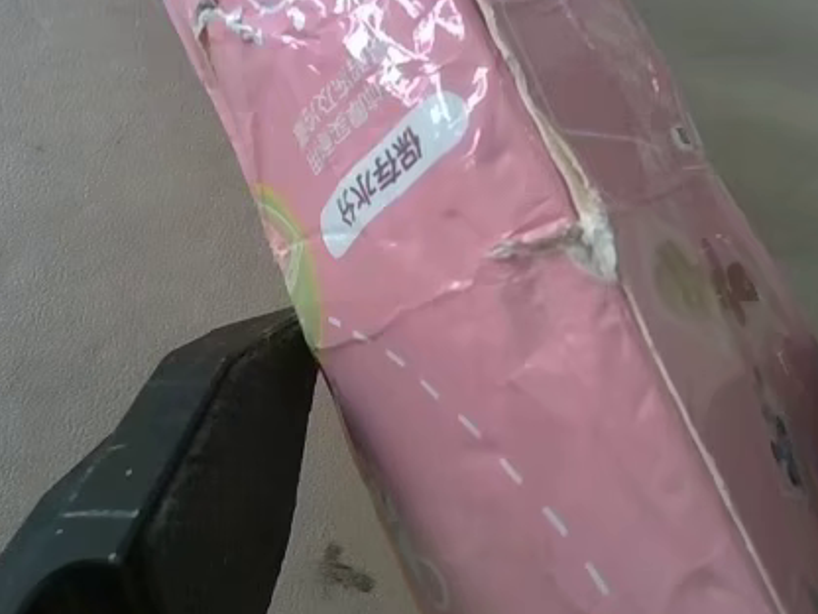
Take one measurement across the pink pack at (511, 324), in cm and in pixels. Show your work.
Physical size ≈ 5.2 cm
Opposite edges: (337, 407), (743, 215)
Size in pixels = √((743 - 337)² + (407 - 215)²) = 449 px
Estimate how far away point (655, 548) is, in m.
0.063
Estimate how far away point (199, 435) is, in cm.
6.7
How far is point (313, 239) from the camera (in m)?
0.084
